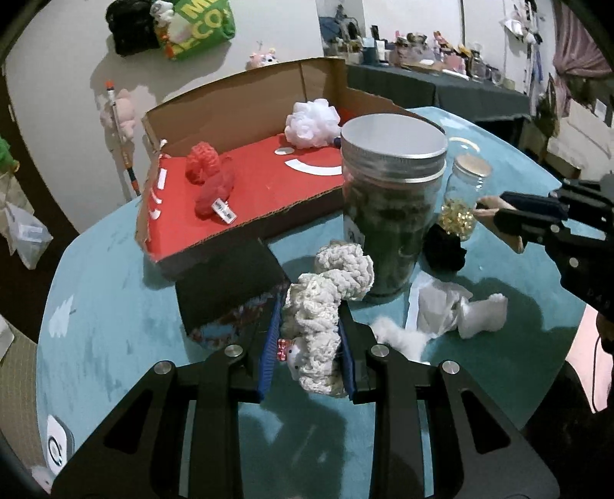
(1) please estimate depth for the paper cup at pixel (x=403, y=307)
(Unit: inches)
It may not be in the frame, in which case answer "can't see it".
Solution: can't see it
(2) Camera-to-black scrunchie range? (Unit: inches)
It may not be in the frame, in which case answer "can't see it".
Solution: 6.9 in
(3) Where in the image can you see a white pouf? It may not be in the frame, in which case answer "can't see it".
Solution: (x=313, y=123)
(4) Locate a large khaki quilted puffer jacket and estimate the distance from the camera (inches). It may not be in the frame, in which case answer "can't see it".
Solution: can't see it
(5) Point to a red floor, then give the depth in inches. It may not be in the frame, in which case answer "can't see it".
Solution: (x=261, y=184), 11.9 in
(6) Find a cream crocheted scrunchie. Give the pixel, then the depth in inches. It may not be in the frame, in which case answer "can't see it".
Solution: (x=326, y=299), 3.9 in
(7) Distance, the point at (x=380, y=235) to the point at (x=323, y=369)? (Unit: inches)
Solution: 3.0 in
